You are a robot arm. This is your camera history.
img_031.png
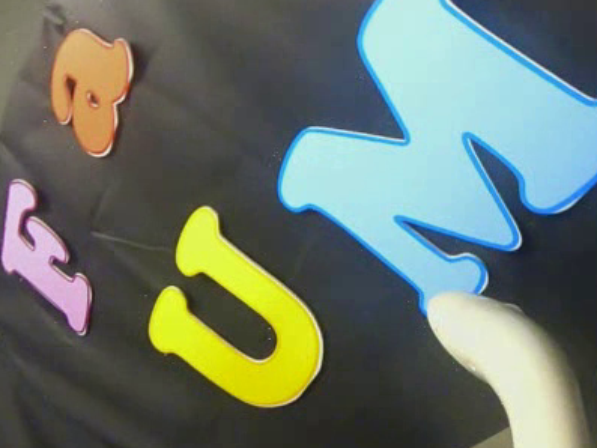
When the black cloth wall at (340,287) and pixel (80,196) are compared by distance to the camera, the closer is the black cloth wall at (340,287).
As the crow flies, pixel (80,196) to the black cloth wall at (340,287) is 521 mm.
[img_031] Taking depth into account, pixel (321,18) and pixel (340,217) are 266 mm apart.
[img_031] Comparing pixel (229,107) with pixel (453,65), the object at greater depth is pixel (229,107).
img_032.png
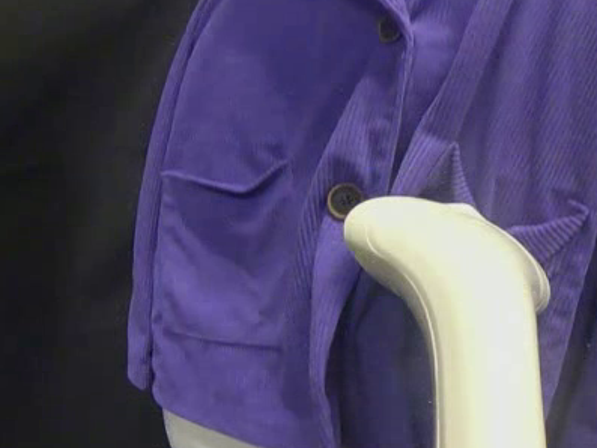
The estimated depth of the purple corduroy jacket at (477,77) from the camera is 249 mm.
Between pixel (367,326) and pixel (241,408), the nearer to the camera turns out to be pixel (367,326).
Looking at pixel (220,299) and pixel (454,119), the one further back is pixel (220,299).
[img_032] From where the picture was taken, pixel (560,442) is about 239 mm away.
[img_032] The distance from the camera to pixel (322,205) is 281 mm.
